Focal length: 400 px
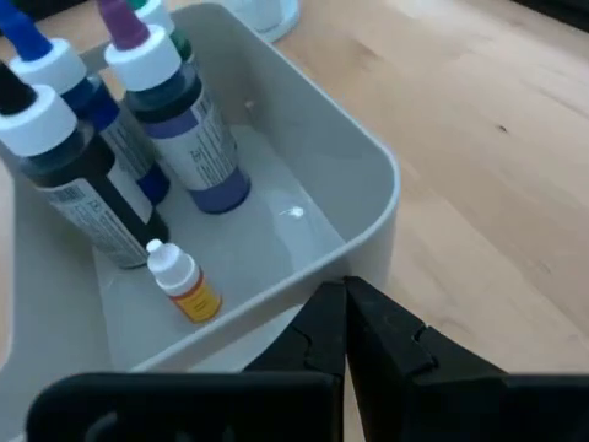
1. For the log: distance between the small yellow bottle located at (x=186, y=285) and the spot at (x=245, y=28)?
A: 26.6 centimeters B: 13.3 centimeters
B: 13.3 centimeters
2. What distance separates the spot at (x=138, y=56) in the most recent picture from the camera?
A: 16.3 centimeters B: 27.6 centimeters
A: 16.3 centimeters
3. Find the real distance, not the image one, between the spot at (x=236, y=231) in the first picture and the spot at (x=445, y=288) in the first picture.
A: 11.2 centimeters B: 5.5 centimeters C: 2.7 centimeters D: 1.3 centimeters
A: 11.2 centimeters
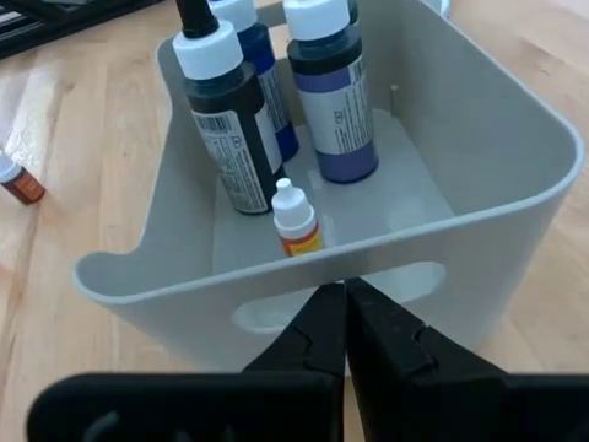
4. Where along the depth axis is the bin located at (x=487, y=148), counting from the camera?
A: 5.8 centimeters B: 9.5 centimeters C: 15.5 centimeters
C: 15.5 centimeters
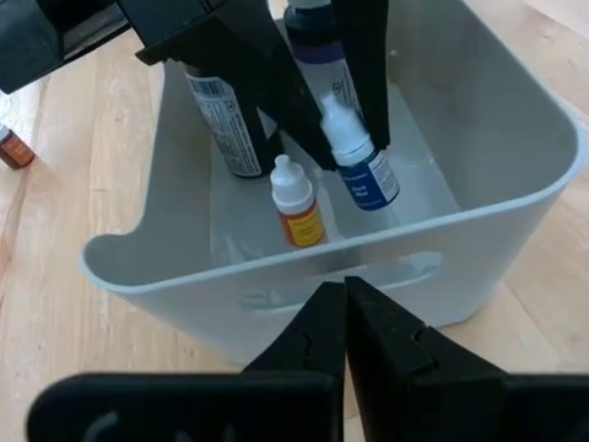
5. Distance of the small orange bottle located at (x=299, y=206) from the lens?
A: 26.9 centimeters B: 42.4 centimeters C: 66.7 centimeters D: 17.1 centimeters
D: 17.1 centimeters
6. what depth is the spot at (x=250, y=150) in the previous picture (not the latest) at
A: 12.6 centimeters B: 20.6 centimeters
B: 20.6 centimeters
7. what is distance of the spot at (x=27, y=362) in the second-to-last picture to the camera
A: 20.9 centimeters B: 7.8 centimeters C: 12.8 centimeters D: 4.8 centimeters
A: 20.9 centimeters
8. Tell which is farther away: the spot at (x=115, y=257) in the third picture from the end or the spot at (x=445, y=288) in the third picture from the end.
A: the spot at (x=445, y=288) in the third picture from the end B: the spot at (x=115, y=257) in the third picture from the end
B: the spot at (x=115, y=257) in the third picture from the end
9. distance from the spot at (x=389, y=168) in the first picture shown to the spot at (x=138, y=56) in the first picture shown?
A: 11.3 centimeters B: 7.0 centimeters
A: 11.3 centimeters
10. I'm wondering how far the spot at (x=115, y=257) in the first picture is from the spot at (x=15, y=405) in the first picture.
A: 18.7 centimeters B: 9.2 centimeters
B: 9.2 centimeters
